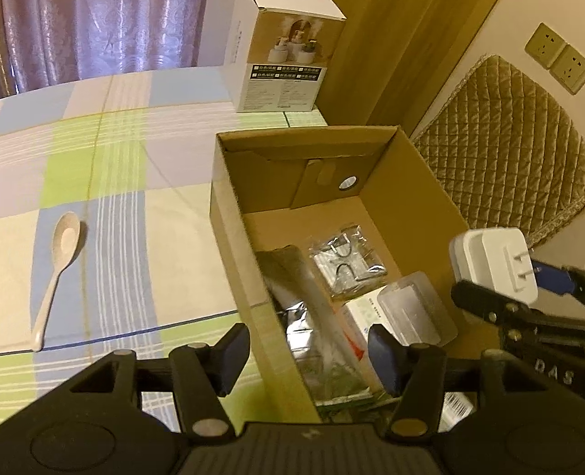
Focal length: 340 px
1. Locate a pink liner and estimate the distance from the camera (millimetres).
I don't see the pink liner anywhere in the frame.
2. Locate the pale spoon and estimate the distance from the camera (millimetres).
(x=57, y=268), 305 millimetres
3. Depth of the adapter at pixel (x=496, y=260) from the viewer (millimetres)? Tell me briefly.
Somewhere near 185 millimetres.
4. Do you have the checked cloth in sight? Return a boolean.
true
